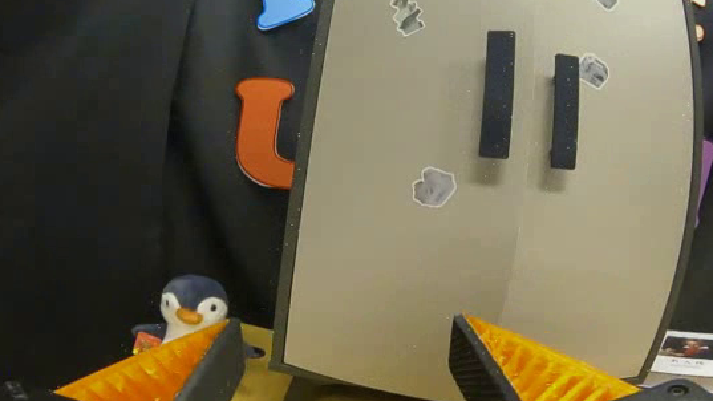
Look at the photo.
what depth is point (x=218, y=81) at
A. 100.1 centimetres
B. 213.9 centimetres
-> A.
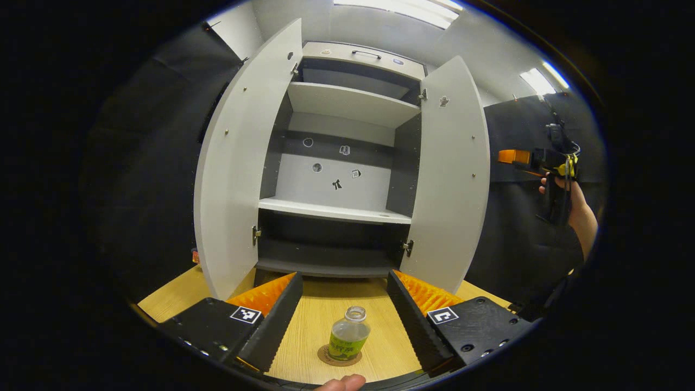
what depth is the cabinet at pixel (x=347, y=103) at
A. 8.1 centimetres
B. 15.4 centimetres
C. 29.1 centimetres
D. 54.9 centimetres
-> D.
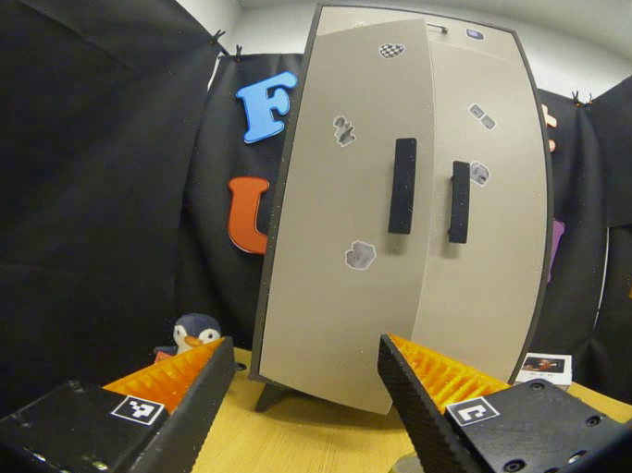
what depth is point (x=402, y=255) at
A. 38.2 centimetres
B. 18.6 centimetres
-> A.
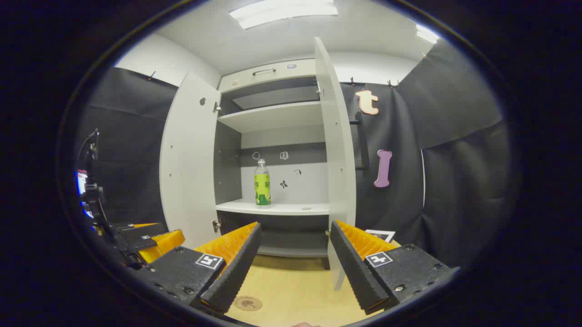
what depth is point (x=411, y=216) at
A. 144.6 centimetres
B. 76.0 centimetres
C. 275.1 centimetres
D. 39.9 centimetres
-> B.
